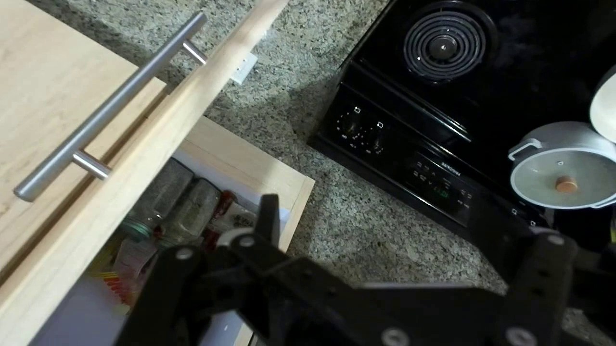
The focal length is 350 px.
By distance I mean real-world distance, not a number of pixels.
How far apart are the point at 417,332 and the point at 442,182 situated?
39.26 inches

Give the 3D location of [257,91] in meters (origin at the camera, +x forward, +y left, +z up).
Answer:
(0.967, 0.146, 0.226)

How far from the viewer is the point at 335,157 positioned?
3.081 ft

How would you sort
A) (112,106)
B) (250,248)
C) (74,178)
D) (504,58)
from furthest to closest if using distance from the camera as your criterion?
(504,58) > (74,178) > (112,106) > (250,248)

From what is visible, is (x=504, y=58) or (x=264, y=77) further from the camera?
(x=264, y=77)

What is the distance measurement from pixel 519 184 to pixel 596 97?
280 millimetres

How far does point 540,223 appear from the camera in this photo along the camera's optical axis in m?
1.09

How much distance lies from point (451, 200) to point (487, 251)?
2.977ft

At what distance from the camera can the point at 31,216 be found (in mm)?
365

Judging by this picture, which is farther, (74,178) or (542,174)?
(542,174)

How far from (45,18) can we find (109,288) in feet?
1.35

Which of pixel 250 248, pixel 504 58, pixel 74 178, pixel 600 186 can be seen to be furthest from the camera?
pixel 600 186

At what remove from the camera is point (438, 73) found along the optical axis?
96.1 cm

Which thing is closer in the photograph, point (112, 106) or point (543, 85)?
point (112, 106)

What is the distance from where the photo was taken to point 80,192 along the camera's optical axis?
1.308 feet

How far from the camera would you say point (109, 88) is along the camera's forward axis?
461 mm

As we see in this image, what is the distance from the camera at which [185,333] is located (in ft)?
0.28

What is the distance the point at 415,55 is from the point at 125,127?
75.3 cm

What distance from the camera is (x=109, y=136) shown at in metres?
0.43

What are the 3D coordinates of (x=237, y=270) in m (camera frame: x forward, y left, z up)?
(0.110, 0.023, -0.030)

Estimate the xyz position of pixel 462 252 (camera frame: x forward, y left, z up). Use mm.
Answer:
(1044, -449, -233)

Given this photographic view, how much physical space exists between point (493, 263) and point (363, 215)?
2.665 feet

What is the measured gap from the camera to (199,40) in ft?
3.15
